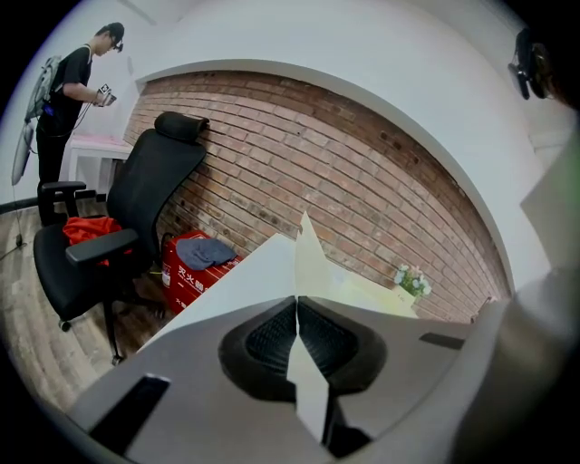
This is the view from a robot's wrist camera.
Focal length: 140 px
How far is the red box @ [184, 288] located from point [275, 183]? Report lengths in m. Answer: 0.702 m
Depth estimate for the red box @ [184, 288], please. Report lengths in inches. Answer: 22.4 in
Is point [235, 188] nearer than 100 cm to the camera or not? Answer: yes
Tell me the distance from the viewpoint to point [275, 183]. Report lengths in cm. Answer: 59.3 cm
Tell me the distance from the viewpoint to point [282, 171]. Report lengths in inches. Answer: 22.8 in
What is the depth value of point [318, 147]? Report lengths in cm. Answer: 53.7 cm
